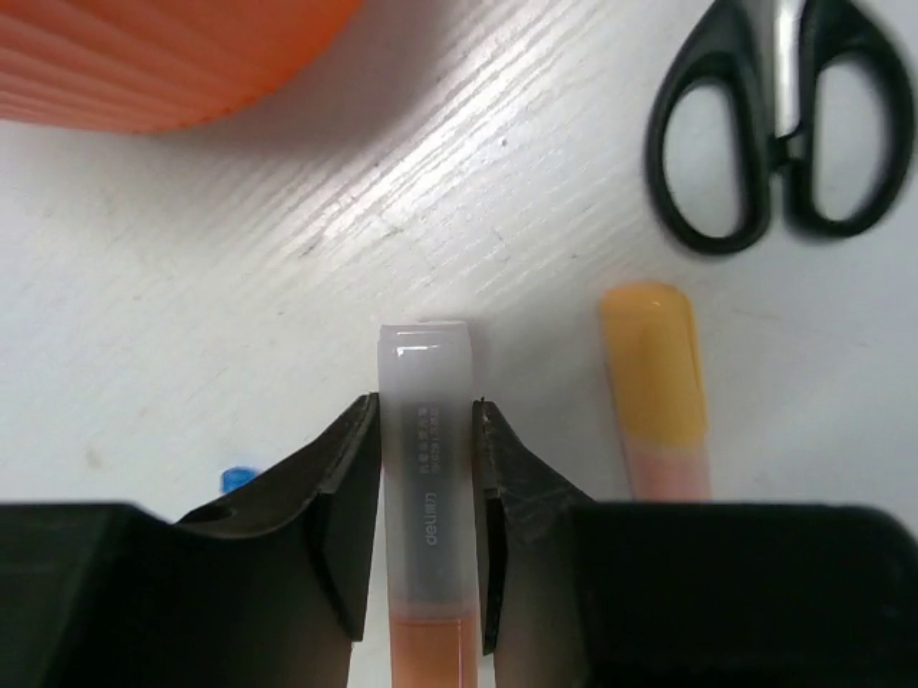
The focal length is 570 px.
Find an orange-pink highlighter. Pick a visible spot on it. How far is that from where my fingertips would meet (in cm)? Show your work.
Where the fingertips would meet: at (427, 412), depth ≈ 14.9 cm
Orange-pink highlighter: at (649, 318), depth ≈ 14.3 cm
Ahead = object depth - fingertip depth = 14.3 - 14.9 = -0.6 cm
Right of the fingertips ≈ 5.7 cm
Down from the fingertips ≈ -2.5 cm
Total distance = sqrt(ahead^2 + right^2 + down^2) = sqrt((-0.6)^2 + 5.7^2 + (-2.5)^2) = 6.3 cm
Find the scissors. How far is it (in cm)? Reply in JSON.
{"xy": [766, 50], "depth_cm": 13.7}
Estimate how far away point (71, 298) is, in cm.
17.2
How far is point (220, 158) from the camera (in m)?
0.159
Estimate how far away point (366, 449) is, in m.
0.114
